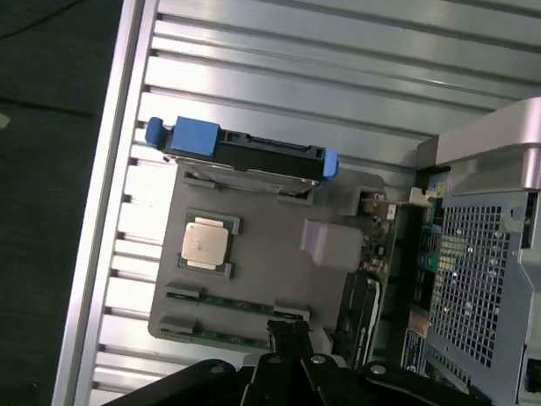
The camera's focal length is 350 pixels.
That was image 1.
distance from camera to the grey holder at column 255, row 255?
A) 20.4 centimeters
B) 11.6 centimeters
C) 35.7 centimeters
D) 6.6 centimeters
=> C
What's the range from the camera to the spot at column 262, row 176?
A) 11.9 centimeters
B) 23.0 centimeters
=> B
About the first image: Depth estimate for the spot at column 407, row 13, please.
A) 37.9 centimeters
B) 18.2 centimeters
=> A
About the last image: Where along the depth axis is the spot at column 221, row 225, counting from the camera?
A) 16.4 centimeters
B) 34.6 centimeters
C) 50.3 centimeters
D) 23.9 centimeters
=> B
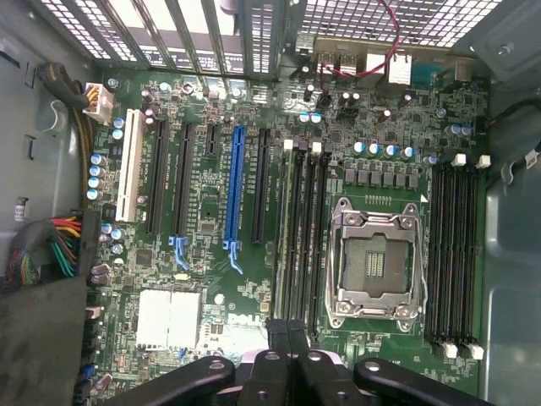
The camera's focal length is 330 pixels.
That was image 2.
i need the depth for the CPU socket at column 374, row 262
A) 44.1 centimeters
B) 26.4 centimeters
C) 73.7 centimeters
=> B
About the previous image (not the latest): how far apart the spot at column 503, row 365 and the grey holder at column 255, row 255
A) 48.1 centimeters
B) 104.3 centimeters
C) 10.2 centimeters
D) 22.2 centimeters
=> D
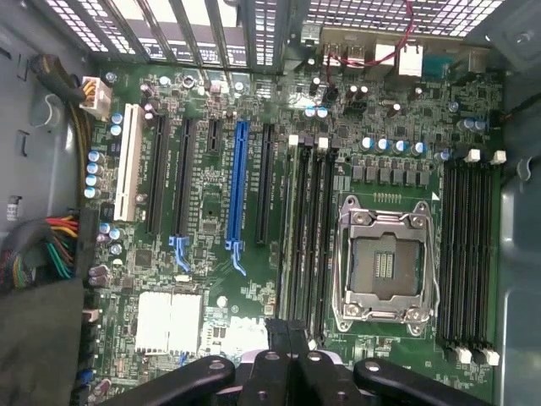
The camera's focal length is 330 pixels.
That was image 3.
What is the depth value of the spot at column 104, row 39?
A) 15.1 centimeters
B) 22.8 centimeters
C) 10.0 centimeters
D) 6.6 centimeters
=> B
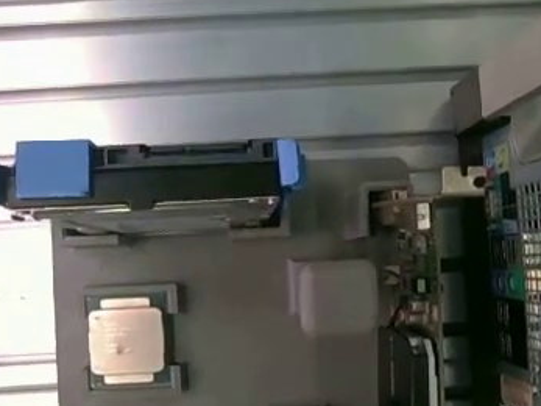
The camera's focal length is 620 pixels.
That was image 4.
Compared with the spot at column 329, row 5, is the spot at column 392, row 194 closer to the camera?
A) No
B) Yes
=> B
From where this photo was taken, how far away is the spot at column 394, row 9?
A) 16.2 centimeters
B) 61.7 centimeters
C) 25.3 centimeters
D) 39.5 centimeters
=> D
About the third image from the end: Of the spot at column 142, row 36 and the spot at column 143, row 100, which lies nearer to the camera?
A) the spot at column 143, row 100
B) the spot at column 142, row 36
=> B
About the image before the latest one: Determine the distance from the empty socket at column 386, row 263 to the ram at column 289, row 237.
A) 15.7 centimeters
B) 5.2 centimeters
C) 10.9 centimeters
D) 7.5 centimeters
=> D
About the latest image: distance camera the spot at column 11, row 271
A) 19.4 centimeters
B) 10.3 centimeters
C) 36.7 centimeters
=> C
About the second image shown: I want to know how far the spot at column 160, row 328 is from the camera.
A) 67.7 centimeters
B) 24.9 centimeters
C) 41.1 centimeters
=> B
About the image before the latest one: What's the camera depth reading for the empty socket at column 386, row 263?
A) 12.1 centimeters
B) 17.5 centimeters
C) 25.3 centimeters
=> C
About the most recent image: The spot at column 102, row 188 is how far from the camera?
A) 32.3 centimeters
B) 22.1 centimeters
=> B
